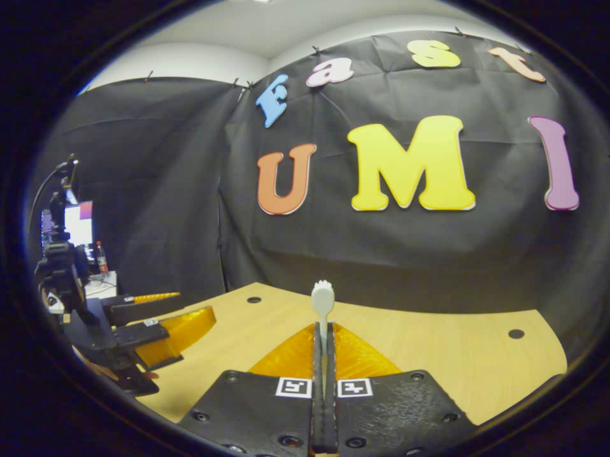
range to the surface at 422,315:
49cm
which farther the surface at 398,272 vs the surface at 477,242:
the surface at 398,272
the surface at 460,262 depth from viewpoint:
41cm
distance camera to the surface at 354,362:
9cm
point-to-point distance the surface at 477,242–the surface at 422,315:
30cm
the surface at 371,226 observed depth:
58cm
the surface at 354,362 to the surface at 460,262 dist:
50cm
